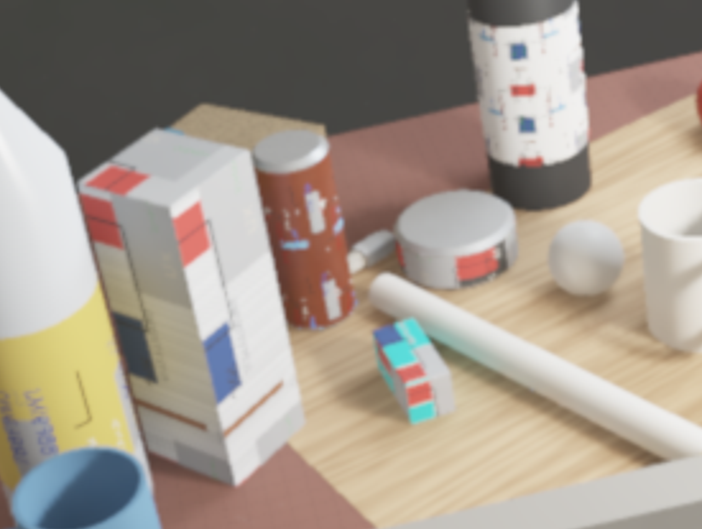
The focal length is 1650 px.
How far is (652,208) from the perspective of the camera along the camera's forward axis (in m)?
1.069

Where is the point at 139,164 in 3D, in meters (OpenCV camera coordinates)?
(-0.124, -0.058, 0.955)

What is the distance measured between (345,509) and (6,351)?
22.3 cm

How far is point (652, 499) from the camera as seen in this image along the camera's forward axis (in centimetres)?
52.8

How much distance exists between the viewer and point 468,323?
1079 mm

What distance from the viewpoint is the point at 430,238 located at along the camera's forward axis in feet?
3.788

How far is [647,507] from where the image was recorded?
525mm

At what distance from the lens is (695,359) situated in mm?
1056

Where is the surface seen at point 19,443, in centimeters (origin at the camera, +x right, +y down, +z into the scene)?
(-19.2, 10.3, 94.7)

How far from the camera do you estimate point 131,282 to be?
3.175 ft

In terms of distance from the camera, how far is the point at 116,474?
36.45 inches

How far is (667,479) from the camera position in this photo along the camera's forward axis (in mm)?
535

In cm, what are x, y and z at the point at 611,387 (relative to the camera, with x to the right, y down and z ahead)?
(15.5, 7.3, 100.3)
